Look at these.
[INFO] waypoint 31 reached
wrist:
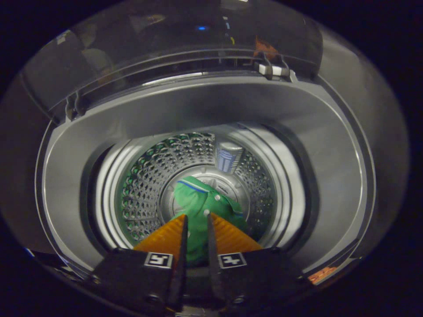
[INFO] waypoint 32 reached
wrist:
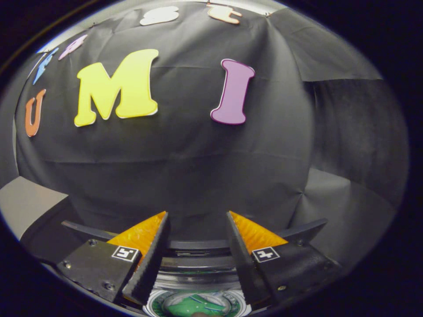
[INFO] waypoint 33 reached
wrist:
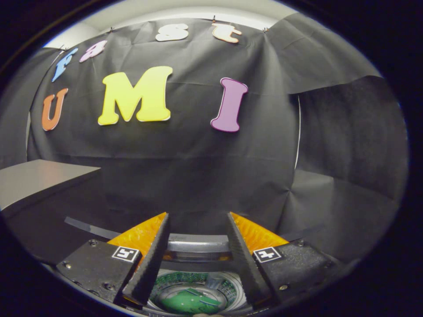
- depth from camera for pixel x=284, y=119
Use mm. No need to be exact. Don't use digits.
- five hundred seventy-three millimetres
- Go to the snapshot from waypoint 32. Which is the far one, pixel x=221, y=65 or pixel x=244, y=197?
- pixel x=244, y=197
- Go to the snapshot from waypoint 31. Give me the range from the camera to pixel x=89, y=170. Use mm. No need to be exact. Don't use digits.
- one hundred forty-six millimetres
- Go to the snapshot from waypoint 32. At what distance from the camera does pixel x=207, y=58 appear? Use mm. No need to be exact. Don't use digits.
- three hundred sixty-four millimetres
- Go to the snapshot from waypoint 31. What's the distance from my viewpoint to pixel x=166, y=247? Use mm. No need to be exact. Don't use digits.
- seventy-four millimetres
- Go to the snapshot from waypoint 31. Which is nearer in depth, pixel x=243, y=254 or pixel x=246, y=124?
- pixel x=243, y=254
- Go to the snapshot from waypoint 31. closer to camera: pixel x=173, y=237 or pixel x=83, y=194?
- pixel x=173, y=237
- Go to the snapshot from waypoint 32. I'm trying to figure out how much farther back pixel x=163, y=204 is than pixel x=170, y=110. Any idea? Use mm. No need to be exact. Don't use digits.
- one hundred millimetres
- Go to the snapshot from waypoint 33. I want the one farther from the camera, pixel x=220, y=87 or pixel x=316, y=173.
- pixel x=220, y=87
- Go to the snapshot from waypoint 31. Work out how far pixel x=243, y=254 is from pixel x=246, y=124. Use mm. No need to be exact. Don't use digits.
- one hundred fifty-six millimetres
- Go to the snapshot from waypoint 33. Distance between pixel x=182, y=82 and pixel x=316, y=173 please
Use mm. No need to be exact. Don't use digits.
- seven hundred nineteen millimetres
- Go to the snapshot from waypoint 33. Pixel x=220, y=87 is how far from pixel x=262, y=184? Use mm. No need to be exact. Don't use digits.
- five hundred twenty-nine millimetres
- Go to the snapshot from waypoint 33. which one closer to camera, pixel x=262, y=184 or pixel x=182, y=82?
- pixel x=182, y=82
